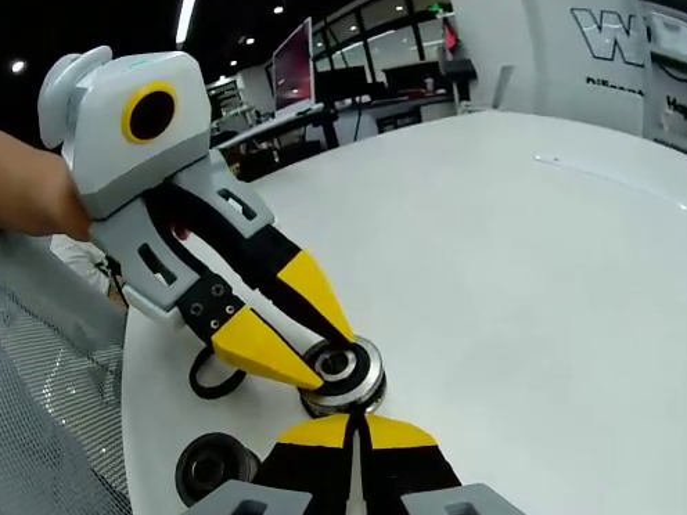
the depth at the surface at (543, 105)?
1451 mm
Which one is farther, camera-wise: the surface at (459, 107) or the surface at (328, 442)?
the surface at (459, 107)
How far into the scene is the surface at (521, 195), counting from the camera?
270 mm
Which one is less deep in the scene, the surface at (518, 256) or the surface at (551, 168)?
the surface at (518, 256)
